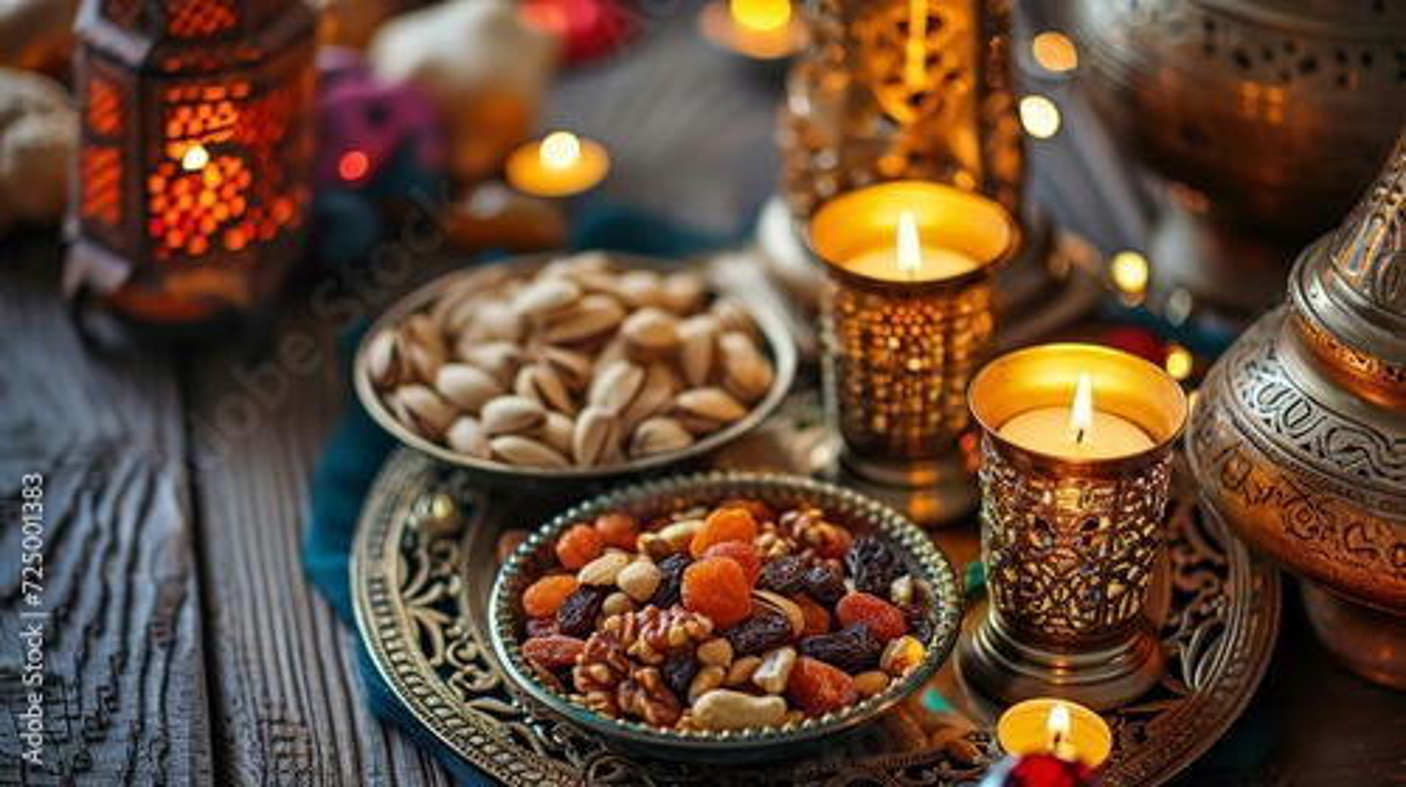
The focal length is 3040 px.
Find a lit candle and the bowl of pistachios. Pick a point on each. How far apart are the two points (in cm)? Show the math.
Lit candle: at (1075, 428), depth ≈ 83.5 cm
Bowl of pistachios: at (575, 369), depth ≈ 92.9 cm
Offset across the image ≈ 14.2 cm
Depth offset = 92.9 − 83.5 = 9.4 cm
Straight-line distance = √(offset across the image² + depth offset²) = √(14.2² + 9.4²) = 17.0 cm
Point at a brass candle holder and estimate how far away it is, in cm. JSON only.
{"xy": [1069, 524], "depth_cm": 81.8}
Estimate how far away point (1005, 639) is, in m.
0.851
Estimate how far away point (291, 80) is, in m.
0.972
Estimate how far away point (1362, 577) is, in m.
0.823
